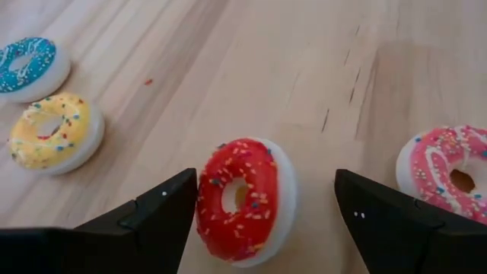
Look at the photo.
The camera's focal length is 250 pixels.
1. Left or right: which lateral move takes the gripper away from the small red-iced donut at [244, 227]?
right
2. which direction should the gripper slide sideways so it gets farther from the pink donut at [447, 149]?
left
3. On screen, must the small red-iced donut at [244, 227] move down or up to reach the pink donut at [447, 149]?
up
